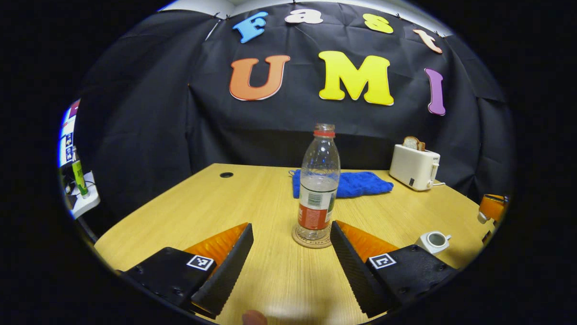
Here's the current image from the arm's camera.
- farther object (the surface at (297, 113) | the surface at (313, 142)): surface at (297, 113)
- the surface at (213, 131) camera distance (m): 0.659
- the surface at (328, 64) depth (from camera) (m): 0.519
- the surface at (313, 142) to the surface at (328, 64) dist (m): 0.564
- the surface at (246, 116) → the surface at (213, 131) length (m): 0.192
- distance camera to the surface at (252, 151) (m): 0.656
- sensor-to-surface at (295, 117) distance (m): 0.595
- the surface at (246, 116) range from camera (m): 0.616
